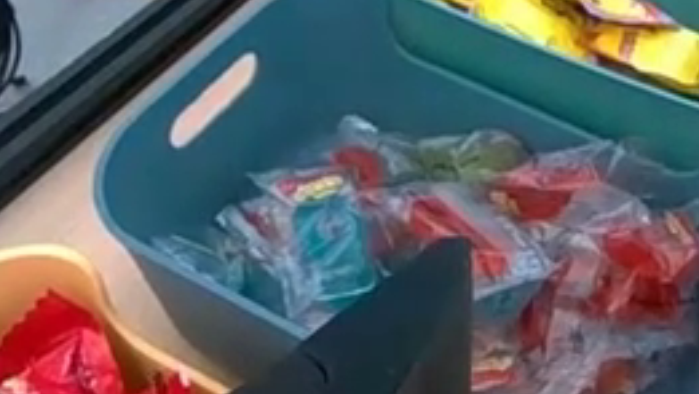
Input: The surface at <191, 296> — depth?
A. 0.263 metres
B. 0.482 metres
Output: A
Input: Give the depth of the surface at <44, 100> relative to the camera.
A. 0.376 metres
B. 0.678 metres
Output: A
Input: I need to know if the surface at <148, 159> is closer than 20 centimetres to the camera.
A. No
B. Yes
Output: A
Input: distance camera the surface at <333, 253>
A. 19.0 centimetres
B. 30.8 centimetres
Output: B
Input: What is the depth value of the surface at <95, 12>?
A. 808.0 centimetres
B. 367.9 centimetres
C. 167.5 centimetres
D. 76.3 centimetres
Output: C
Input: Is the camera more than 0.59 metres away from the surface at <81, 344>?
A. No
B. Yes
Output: A
